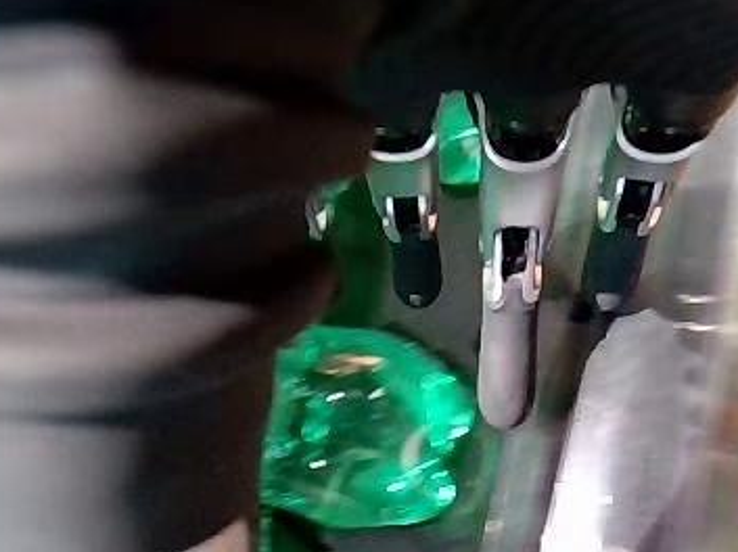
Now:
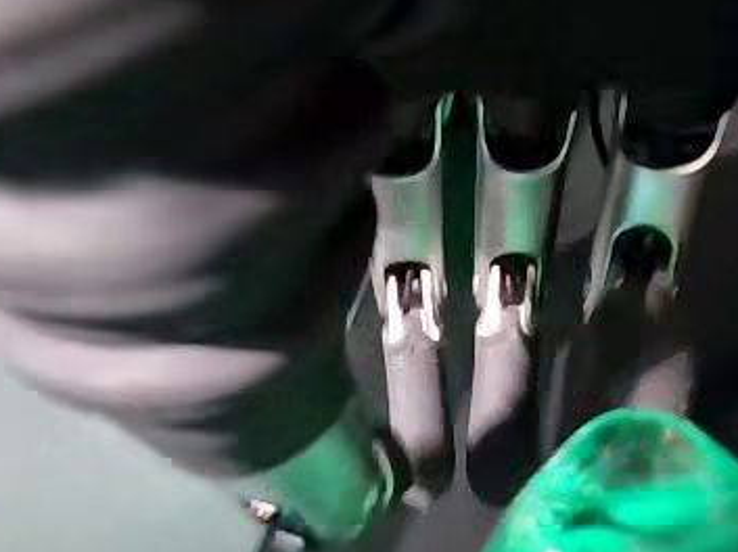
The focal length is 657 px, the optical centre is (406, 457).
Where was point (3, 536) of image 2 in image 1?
out of view
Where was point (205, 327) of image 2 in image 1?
on the gripper
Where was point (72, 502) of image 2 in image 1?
out of view
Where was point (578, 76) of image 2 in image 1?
on the gripper
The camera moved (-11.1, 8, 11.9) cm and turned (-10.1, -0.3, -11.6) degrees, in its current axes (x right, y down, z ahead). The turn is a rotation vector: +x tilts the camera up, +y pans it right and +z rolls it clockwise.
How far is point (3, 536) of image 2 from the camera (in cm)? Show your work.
Same point in image 1: out of view, so can't triangulate
Depth: about 28.8 cm
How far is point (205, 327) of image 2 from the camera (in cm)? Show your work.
Same point in image 1: it moves with the camera, so can't triangulate
Depth: about 6.1 cm
